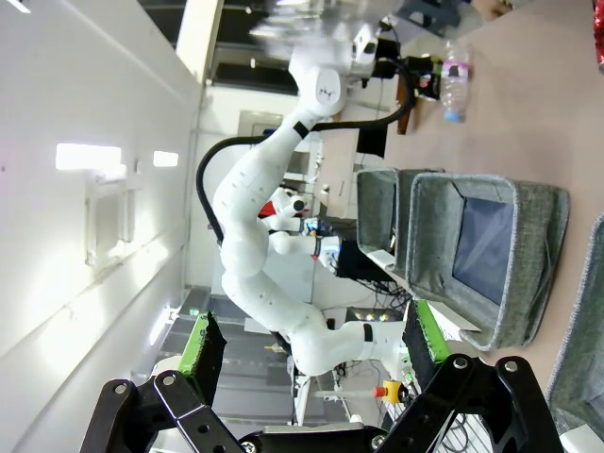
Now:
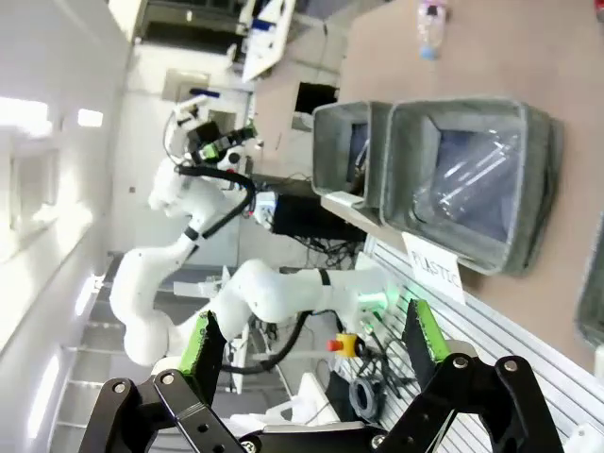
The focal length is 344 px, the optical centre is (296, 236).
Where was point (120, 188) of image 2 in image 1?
[197, 225]
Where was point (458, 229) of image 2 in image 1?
[475, 297]
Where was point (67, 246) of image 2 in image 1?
[143, 280]
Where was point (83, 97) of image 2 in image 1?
[155, 140]
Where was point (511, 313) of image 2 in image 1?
hidden
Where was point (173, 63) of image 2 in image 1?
[245, 104]
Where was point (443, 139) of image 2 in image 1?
[465, 206]
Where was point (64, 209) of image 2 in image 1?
[140, 246]
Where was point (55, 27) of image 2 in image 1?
[123, 74]
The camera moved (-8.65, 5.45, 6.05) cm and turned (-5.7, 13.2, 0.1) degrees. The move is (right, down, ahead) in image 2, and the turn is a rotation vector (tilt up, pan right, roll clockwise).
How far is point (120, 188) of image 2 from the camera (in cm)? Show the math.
In image 1: (197, 225)
Lens distortion: too large to triangulate
Depth by eye ≈ 482.2 cm
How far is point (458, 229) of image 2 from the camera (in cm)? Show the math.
In image 1: (475, 297)
Lens distortion: too large to triangulate
Depth by eye ≈ 49.8 cm
